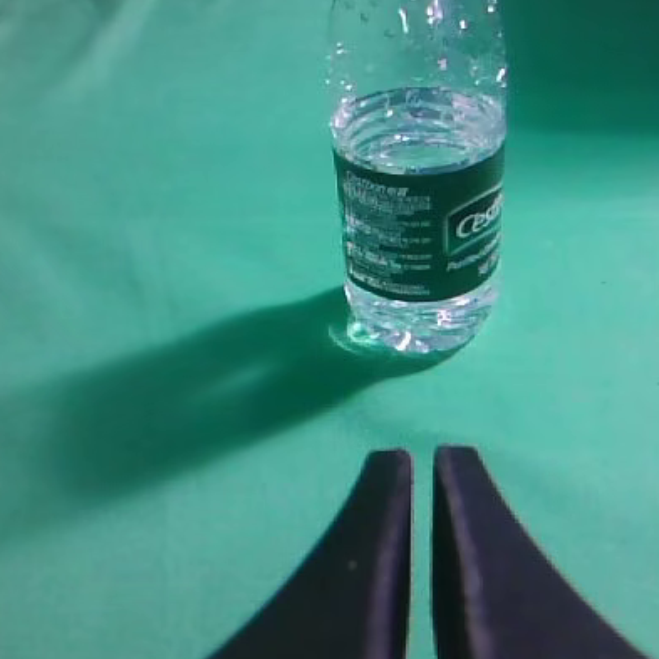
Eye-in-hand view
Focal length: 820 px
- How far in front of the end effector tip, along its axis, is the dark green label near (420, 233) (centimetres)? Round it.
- 17 centimetres from the fingertips.
